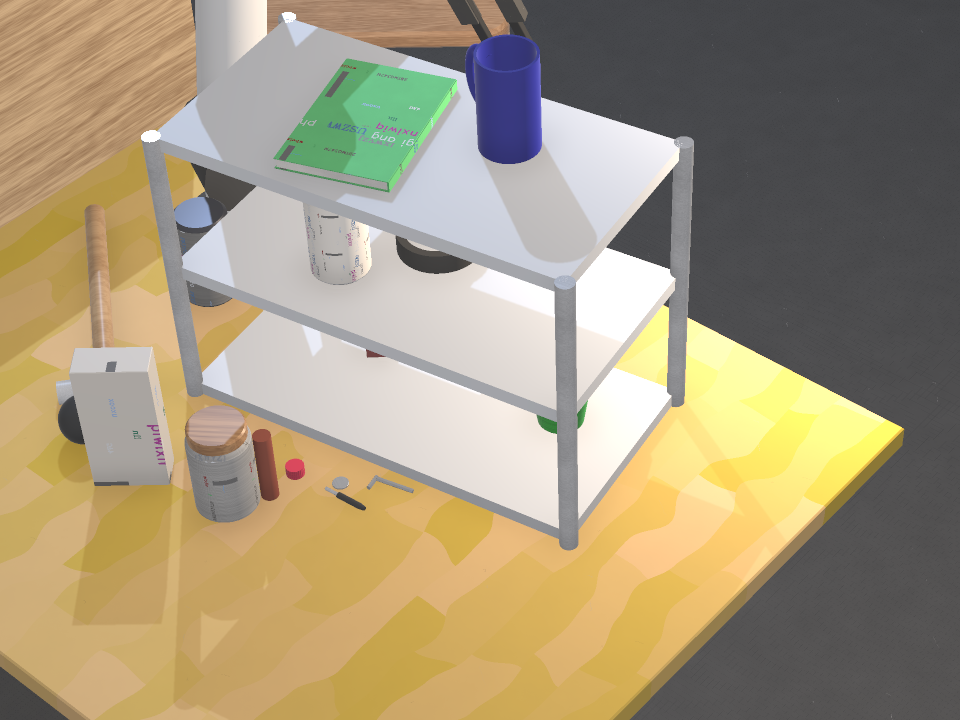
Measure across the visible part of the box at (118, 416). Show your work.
Actual size ≈ 9.0 cm
Edges: (80, 424), (164, 408)
Apparent size = √((164 − 80)² + (424 − 408)²) = 86 px
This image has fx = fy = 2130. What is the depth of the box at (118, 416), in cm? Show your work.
Depth = focal length × actual size / apparent size = 2130 × 9.0 / 86 = 222.9 cm
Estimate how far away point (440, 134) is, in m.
2.182
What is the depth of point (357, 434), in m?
2.358
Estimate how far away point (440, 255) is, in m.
2.273
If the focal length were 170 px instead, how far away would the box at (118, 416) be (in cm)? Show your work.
Depth = focal length × actual size / apparent size = 170 × 9.0 / 86 = 17.8 cm
